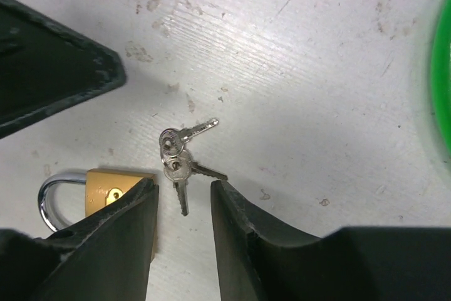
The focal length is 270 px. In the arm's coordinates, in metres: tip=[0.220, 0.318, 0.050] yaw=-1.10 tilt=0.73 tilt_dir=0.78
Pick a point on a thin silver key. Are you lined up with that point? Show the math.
Thin silver key: at (198, 168)
Where the gripper would land if it went straight down: (199, 165)
Offset right in the image ~ -0.001 m
Offset up in the image ~ -0.002 m
Image right, in the arm's axes = (cos(yaw), sin(yaw)) = (cos(-1.10), sin(-1.10)) = (0.454, -0.891)
Image up, in the arm's axes = (-sin(yaw), cos(yaw)) = (0.891, 0.454)
Move = offset right * image right + offset up * image up = -0.001 * (0.454, -0.891) + (-0.002) * (0.891, 0.454) = (-0.002, 0.000) m
Goal = tip + move = (0.220, 0.318) + (-0.002, 0.000) = (0.218, 0.318) m
Length of the move = sqrt((-0.002)**2 + 0.000**2) = 0.002 m
Lined up (within 0.02 m)? 0.002 < 0.02, so yes
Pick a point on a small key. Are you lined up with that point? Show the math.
Small key: at (174, 138)
Where the gripper would land if it went straight down: (199, 165)
Offset right in the image ~ -0.018 m
Offset up in the image ~ 0.019 m
Image right, in the arm's axes = (cos(yaw), sin(yaw)) = (cos(-1.10), sin(-1.10)) = (0.454, -0.891)
Image up, in the arm's axes = (-sin(yaw), cos(yaw)) = (0.891, 0.454)
Move = offset right * image right + offset up * image up = -0.018 * (0.454, -0.891) + 0.019 * (0.891, 0.454) = (0.009, 0.025) m
Goal = tip + move = (0.220, 0.318) + (0.009, 0.025) = (0.229, 0.343) m
Length of the move = sqrt(0.009**2 + 0.025**2) = 0.027 m
Lined up (within 0.02 m)? 0.027 >= 0.02, so no
